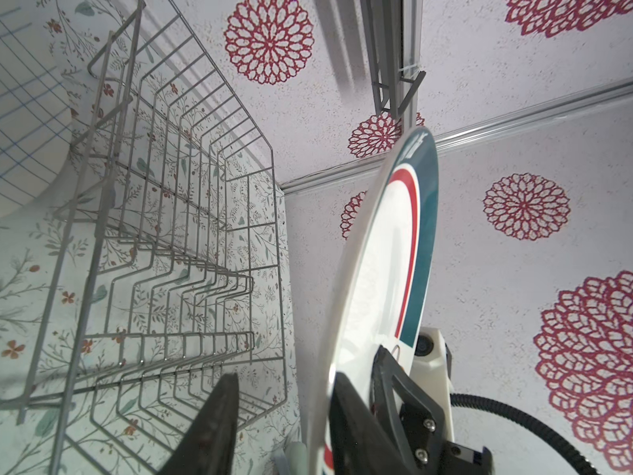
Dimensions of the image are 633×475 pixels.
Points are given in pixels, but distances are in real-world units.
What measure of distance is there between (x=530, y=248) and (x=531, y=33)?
42.8 cm

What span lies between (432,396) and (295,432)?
1.841 feet

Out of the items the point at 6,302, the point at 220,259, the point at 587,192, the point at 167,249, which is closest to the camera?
the point at 6,302

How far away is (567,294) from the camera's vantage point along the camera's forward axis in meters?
0.665

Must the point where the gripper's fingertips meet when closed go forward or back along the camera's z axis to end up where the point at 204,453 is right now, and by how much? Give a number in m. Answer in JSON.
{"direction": "back", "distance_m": 0.032}

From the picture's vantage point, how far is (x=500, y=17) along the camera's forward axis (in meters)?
0.528

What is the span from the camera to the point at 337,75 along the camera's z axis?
1.931ft

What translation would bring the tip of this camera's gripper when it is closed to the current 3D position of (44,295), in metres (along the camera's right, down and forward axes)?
(-0.240, 0.000, 0.124)

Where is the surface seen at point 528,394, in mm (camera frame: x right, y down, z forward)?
(451, 318, 639)

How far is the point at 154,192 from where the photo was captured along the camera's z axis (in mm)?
361

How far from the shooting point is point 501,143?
789 millimetres

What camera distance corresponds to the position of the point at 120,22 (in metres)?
0.358

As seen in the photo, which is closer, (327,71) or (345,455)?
(345,455)

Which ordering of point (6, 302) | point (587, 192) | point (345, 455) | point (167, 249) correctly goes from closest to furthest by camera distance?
point (345, 455) < point (6, 302) < point (167, 249) < point (587, 192)

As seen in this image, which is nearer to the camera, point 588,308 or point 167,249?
point 167,249

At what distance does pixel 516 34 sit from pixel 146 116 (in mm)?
693

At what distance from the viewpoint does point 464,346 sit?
697 mm

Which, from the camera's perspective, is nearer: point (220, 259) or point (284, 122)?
point (220, 259)

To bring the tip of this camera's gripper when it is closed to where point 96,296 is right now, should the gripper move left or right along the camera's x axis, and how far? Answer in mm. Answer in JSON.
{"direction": "left", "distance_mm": 227}

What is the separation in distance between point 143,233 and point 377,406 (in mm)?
335

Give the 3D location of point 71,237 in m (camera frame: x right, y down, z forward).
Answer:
(-0.257, 0.000, 0.247)

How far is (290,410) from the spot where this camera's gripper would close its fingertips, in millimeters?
671

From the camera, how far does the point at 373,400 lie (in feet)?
0.526

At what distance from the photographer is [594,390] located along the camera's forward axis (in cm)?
61.1

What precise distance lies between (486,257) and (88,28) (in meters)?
0.886

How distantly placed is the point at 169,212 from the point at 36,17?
242mm

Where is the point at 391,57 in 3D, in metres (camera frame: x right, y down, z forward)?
(0.109, -0.253, 0.415)
